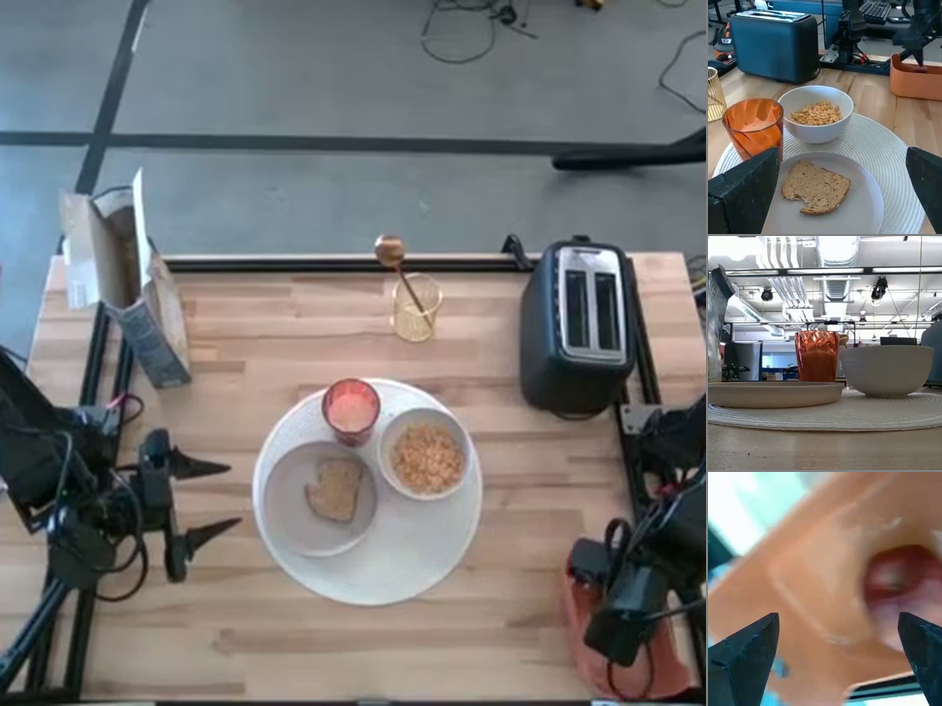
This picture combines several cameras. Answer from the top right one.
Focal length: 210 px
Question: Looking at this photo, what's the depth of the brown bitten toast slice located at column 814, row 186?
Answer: 32.8 centimeters

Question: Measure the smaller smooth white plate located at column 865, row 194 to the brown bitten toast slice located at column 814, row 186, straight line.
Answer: 7.9 centimeters

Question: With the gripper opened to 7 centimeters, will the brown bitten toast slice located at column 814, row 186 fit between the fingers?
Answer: No

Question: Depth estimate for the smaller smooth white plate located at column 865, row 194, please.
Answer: 32.2 centimeters

